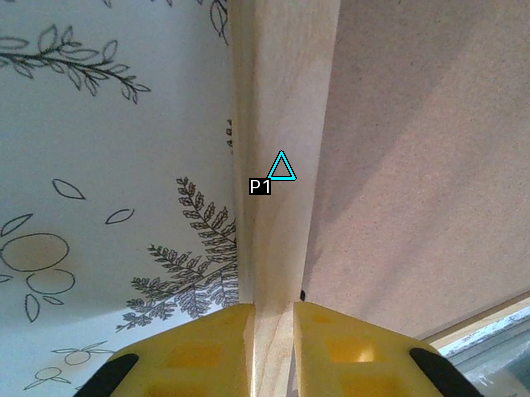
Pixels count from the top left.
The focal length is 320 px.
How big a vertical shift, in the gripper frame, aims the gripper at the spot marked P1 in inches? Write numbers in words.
Up two inches.
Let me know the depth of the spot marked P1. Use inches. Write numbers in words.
Three inches.
